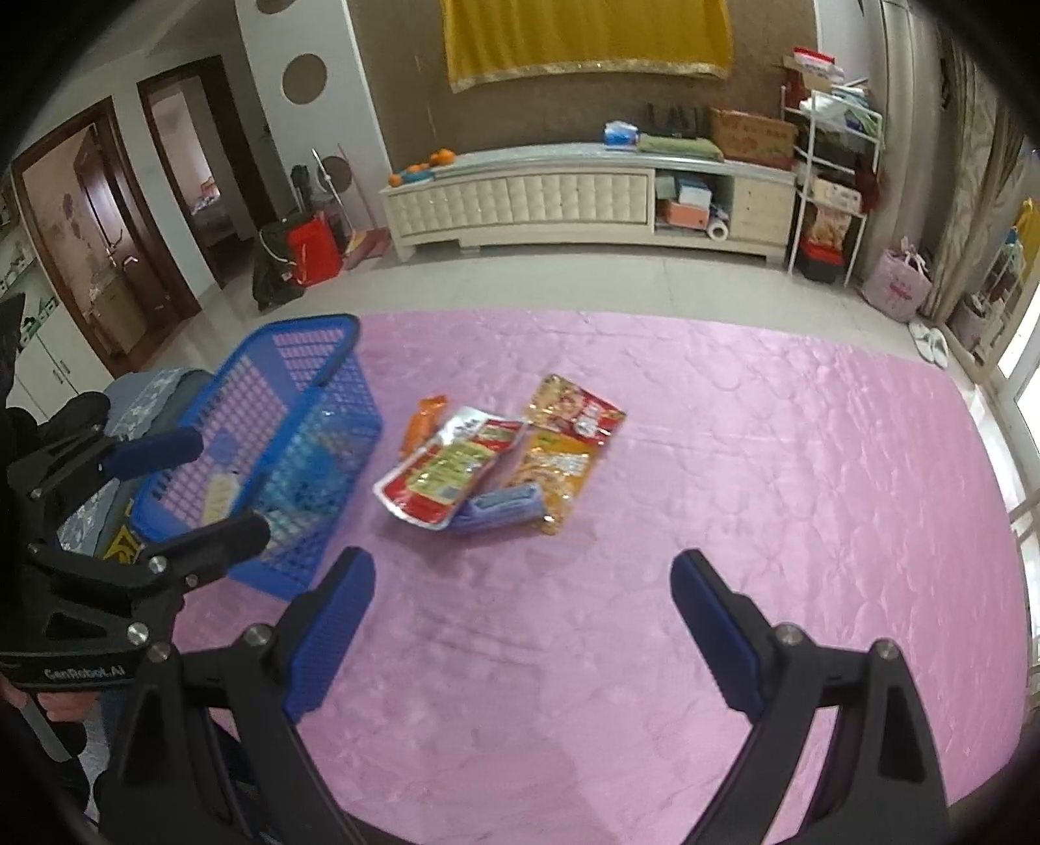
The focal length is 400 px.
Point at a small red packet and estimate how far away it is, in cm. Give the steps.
Position in the image: (561, 406)
Opposite edges: (534, 394), (612, 433)
Span in the image = sqrt((612 - 534)**2 + (433 - 394)**2) = 87 px
Actual span ~ 8.3 cm
Distance from the camera = focal length * actual span / span in the image = 400 * 8.3 / 87 = 38.2 cm
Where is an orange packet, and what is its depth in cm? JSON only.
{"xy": [424, 424], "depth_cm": 35.0}
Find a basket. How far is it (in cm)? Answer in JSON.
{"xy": [290, 424], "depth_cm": 24.4}
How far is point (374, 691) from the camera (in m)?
0.23
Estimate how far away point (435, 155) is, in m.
1.25
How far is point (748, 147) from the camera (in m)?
0.94
